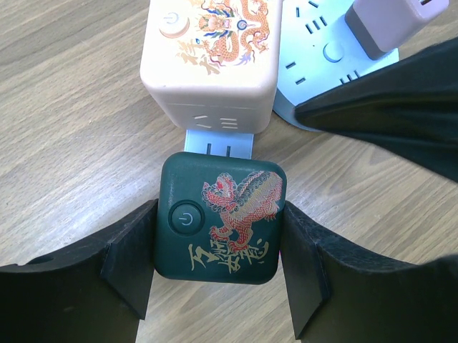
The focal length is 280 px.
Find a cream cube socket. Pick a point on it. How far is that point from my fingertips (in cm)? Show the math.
Where the fingertips would meet: at (219, 206), depth ≈ 14.9 cm
Cream cube socket: at (209, 66), depth ≈ 11.0 cm
Forward = object depth - fingertip depth = 11.0 - 14.9 = -3.9 cm
Right of the fingertips ≈ -0.3 cm
Down from the fingertips ≈ -5.9 cm
Straight-line distance = √(forward² + right² + down²) = √((-3.9)² + (-0.3)² + (-5.9)²) = 7.1 cm
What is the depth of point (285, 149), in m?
0.220
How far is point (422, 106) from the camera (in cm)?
7.6
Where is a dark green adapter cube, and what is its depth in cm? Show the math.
Pixel: (218, 232)
Edges: (212, 280), (226, 157)
Span in pixels = √((226 - 212)² + (280 - 157)²) = 124 px
Real span ≈ 5.4 cm
Depth = focal length × real span / span in pixels = 280 × 5.4 / 124 = 12.2 cm
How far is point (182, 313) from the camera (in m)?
0.201
